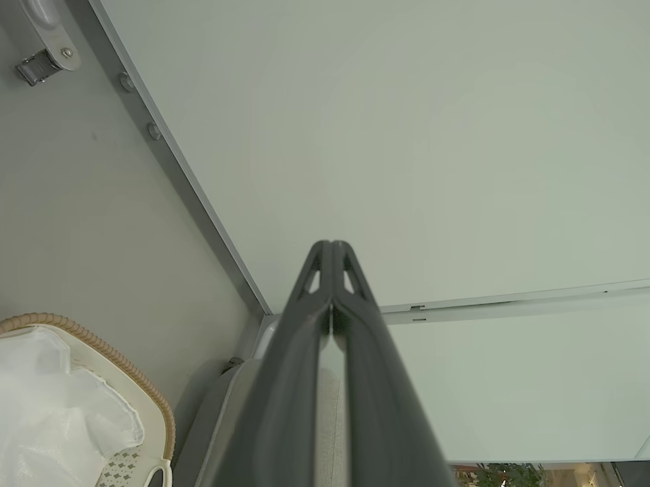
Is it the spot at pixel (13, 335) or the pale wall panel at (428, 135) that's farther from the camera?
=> The pale wall panel at (428, 135)
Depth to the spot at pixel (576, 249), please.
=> 730mm
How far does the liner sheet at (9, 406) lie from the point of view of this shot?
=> 340mm
